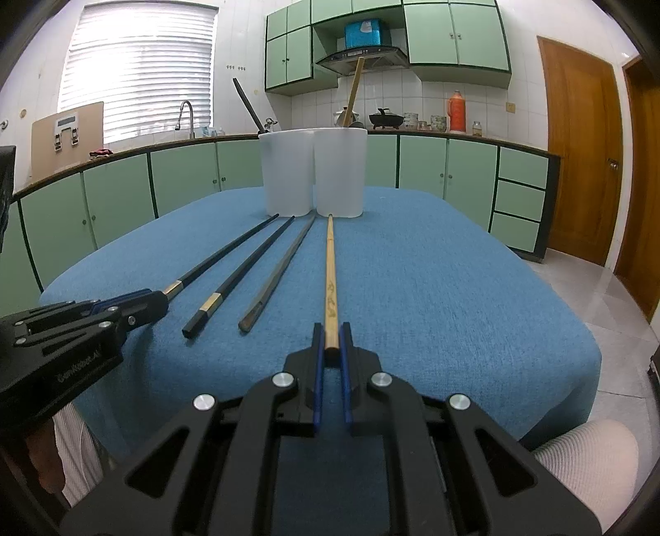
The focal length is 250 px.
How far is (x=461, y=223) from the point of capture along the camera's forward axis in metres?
0.33

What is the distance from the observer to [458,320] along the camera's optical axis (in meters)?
0.14

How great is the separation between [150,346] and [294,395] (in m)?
0.11

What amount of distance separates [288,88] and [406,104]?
3.991 ft

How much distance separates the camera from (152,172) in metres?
1.12

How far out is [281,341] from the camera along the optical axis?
129 mm

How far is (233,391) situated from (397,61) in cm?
245.3

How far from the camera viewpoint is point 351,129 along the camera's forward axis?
0.29 m

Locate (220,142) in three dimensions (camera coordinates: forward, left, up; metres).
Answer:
(1.435, 0.748, 0.860)

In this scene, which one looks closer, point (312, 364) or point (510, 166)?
point (312, 364)

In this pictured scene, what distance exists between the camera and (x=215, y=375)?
0.10 meters

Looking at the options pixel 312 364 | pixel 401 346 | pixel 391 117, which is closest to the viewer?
pixel 312 364

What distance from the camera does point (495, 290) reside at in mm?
167

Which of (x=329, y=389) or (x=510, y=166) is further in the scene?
(x=510, y=166)

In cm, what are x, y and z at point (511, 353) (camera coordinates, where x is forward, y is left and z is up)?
(10.9, -9.9, -4.6)

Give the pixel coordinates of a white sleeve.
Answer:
[585,461]

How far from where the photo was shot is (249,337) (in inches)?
5.14

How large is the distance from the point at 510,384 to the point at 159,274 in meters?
0.28

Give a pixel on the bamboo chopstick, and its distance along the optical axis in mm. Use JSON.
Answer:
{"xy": [331, 271], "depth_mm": 184}
